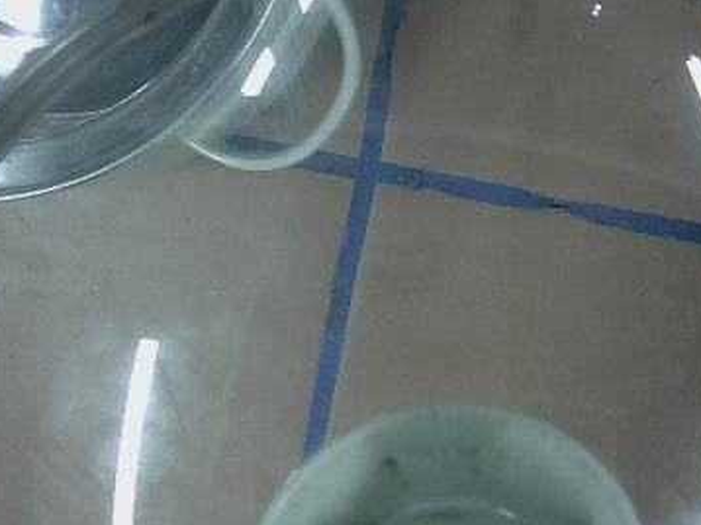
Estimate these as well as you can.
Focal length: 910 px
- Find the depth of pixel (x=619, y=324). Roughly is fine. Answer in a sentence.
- The estimated depth of pixel (x=619, y=324) from the camera is 44 cm.
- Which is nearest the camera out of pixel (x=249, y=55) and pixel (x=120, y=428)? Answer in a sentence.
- Looking at pixel (x=249, y=55) and pixel (x=120, y=428), what sits nearer the lens is pixel (x=249, y=55).
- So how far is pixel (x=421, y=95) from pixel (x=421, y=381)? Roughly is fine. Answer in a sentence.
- distance from pixel (x=421, y=95) to pixel (x=421, y=381) is roughly 14 cm
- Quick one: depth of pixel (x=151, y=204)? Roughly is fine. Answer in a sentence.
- From the viewpoint of this photo, pixel (x=151, y=204) is 44 cm away.
